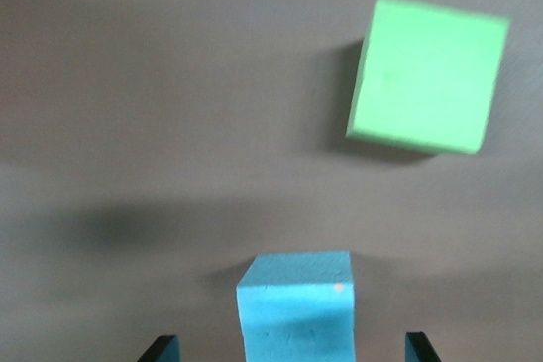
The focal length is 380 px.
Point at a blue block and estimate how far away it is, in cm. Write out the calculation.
Pixel: (295, 297)
Opposite edges: (242, 328), (353, 323)
Size in the image = √((353 − 242)² + (328 − 323)²) = 111 px
Actual size ≈ 5.3 cm
Depth = focal length × actual size ÷ size in the image = 380 × 5.3 ÷ 111 = 18.1 cm
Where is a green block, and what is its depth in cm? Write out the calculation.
Pixel: (430, 60)
Opposite edges: (360, 64), (494, 90)
Size in the image = √((494 − 360)² + (90 − 64)²) = 136 px
Actual size ≈ 6.3 cm
Depth = focal length × actual size ÷ size in the image = 380 × 6.3 ÷ 136 = 17.6 cm
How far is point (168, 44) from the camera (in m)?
0.232
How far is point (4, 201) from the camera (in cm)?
24.9
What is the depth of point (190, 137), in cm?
23.9
